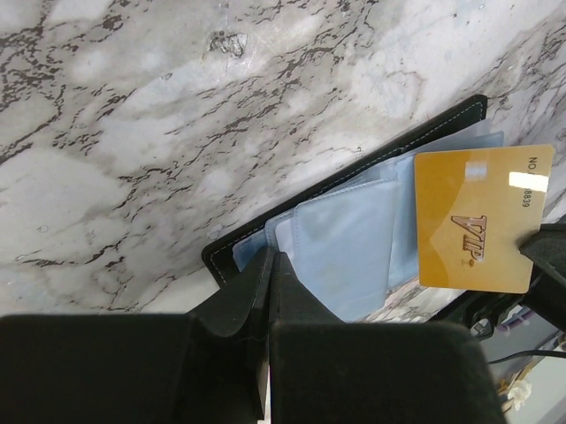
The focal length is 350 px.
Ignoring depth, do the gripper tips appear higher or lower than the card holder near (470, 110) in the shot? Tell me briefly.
In the shot, the gripper tips appear lower than the card holder near (470, 110).
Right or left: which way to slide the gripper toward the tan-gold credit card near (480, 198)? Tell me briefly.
The answer is right.
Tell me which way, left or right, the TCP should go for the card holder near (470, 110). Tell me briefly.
Right, as far as I can tell.
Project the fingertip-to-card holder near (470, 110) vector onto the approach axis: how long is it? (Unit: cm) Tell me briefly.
About 6.9 centimeters along the axis.
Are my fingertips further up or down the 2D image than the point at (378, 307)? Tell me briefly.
The fingertips are further up in the 2D image.
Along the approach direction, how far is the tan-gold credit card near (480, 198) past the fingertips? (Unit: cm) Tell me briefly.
About 3.0 centimeters, forward only.
